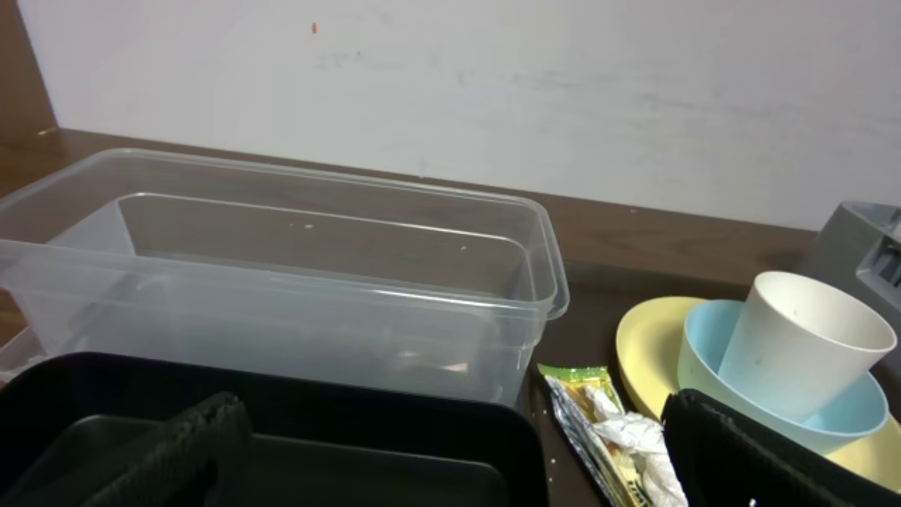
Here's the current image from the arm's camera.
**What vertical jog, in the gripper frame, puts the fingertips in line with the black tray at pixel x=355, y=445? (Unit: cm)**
Down: 14.2 centimeters

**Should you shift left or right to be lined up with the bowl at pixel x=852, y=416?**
Right

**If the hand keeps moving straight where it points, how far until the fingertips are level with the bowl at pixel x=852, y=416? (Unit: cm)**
13.3 centimeters

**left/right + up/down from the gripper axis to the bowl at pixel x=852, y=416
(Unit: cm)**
Right: 24.2 centimeters / down: 13.6 centimeters

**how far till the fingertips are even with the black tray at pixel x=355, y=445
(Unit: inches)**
4.6 inches

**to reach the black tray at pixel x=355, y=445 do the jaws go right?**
Nope

